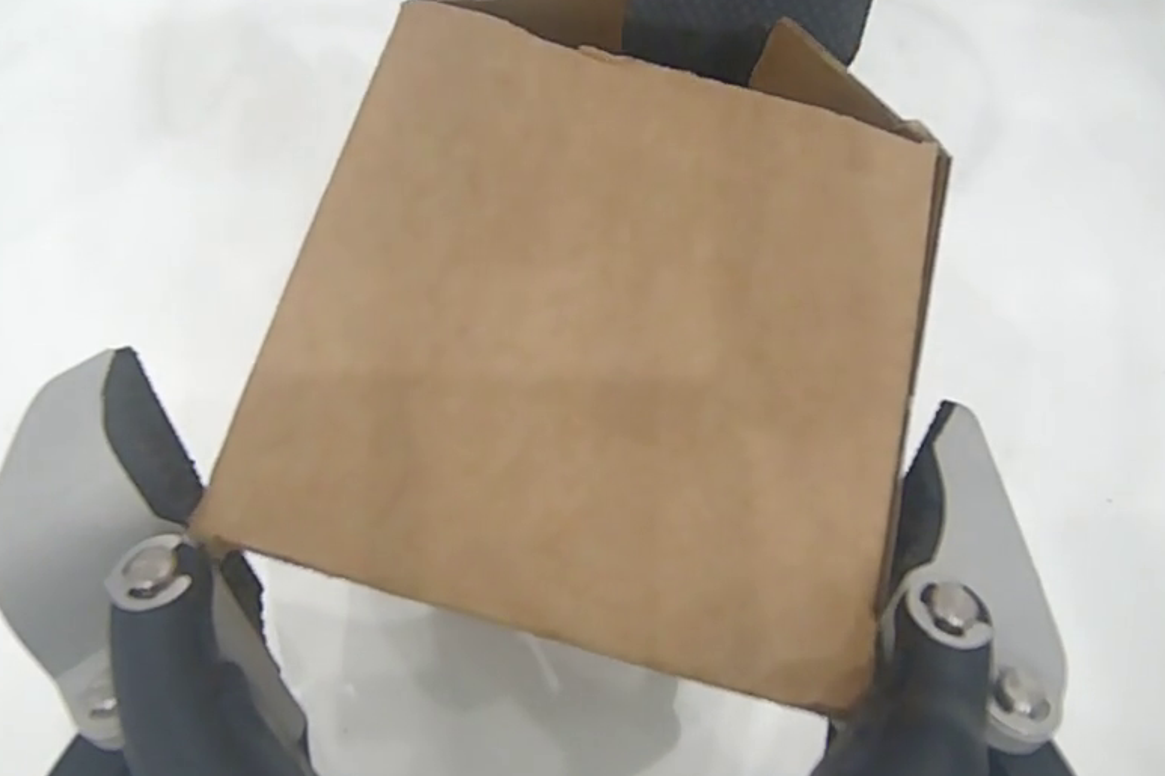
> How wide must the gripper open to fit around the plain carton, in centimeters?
approx. 8.1 centimetres
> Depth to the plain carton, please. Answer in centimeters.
approx. 9.1 centimetres
